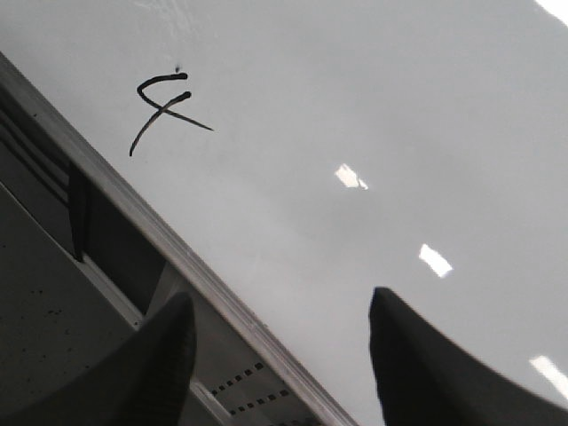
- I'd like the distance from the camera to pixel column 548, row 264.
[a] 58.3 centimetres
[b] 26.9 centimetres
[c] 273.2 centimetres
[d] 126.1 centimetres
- b
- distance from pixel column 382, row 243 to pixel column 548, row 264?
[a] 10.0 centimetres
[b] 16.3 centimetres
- a
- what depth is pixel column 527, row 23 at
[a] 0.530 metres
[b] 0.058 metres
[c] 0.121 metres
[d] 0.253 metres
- d
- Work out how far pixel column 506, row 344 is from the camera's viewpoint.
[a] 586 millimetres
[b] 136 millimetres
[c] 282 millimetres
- c
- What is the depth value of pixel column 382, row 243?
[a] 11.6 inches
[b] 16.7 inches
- a
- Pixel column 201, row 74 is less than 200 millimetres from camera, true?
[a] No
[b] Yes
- a
